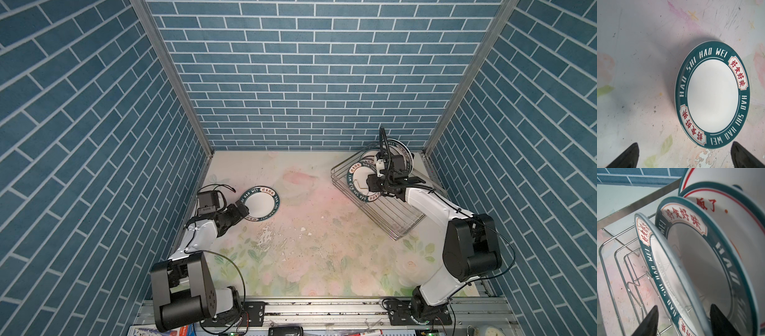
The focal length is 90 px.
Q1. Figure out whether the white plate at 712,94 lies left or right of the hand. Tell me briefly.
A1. Going by the photo, right.

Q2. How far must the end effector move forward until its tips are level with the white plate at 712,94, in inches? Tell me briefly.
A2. 4 inches forward.

